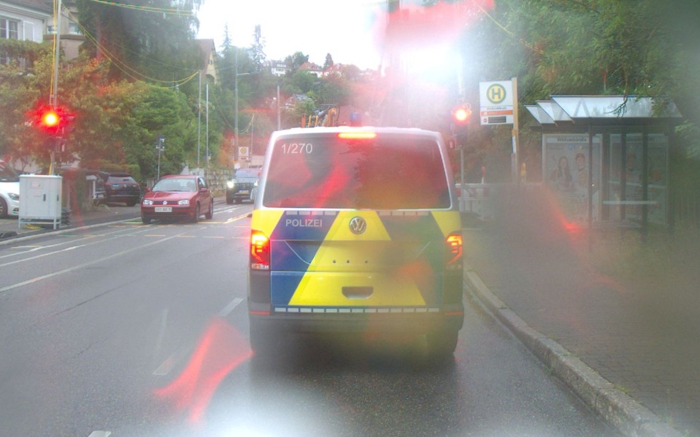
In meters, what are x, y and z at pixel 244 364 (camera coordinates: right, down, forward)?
(-0.84, 1.10, 6.94)

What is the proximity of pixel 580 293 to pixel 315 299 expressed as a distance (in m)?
5.13

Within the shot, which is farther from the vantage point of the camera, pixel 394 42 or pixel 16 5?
pixel 394 42

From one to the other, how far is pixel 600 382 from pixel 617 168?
1357 centimetres

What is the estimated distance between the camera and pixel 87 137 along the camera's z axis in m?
28.4

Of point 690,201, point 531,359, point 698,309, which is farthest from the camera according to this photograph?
point 690,201

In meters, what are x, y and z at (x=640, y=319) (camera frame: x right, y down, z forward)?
(2.95, 0.98, 8.95)

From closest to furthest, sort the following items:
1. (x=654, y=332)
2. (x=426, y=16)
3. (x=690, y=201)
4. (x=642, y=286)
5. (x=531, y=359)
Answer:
1. (x=531, y=359)
2. (x=654, y=332)
3. (x=642, y=286)
4. (x=690, y=201)
5. (x=426, y=16)

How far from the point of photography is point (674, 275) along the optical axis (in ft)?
38.9

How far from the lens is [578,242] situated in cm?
1762

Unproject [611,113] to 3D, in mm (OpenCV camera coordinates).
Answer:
(4407, -1694, 14647)

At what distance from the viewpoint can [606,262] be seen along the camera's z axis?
42.9ft

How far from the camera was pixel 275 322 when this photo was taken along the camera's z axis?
274 inches

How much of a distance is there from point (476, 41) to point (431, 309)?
29095 millimetres

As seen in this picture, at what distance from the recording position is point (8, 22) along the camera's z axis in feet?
127

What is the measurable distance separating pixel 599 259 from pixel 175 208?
1618 cm

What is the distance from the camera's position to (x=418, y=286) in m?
7.04

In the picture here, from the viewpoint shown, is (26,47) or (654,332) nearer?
(654,332)

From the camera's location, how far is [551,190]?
1916cm

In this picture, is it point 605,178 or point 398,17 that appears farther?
point 398,17

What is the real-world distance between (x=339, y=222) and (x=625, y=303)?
442cm

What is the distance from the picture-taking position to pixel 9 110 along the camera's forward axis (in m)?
28.3

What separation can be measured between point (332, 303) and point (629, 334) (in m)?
2.99
